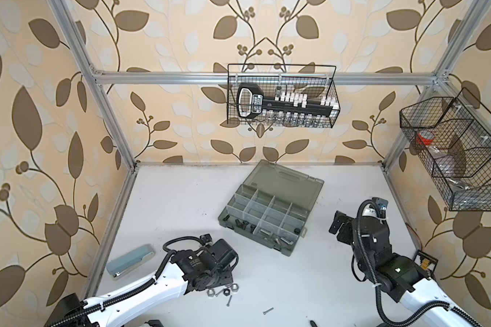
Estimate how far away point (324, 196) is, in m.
1.12
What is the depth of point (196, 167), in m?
1.22
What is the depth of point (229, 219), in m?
1.05
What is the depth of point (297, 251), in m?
0.96
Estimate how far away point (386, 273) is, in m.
0.53
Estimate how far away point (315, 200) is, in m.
1.07
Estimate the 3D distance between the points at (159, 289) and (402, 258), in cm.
49.8
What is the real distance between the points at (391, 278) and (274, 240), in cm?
48.1
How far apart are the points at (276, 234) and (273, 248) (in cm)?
6.5
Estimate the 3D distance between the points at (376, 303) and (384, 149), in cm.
87.2
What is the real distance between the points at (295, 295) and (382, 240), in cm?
41.2
